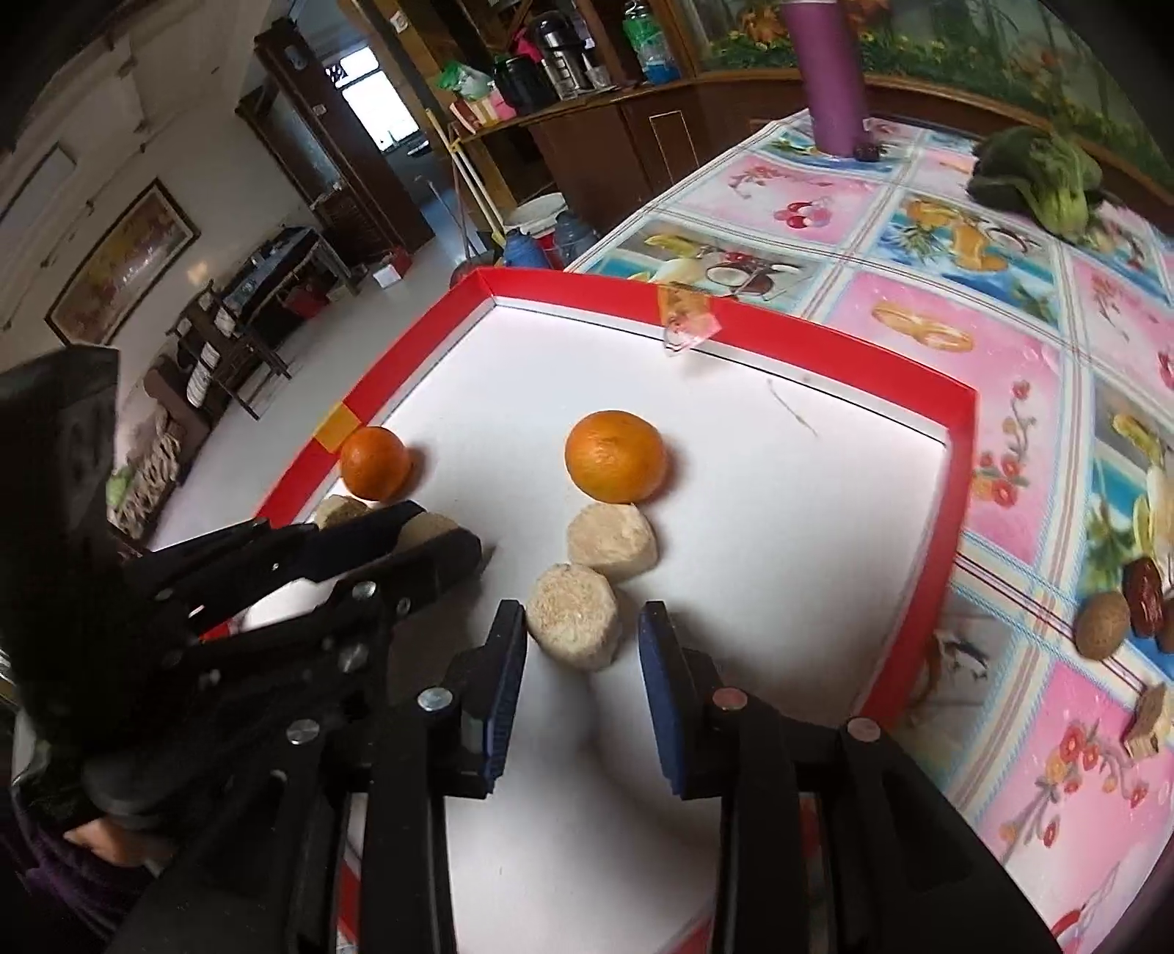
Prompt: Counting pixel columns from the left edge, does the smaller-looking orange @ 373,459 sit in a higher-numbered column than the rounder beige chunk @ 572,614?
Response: No

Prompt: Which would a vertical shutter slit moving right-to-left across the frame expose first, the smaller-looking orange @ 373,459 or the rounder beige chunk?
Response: The rounder beige chunk

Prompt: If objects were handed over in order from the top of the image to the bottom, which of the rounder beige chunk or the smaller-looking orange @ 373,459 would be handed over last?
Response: The rounder beige chunk

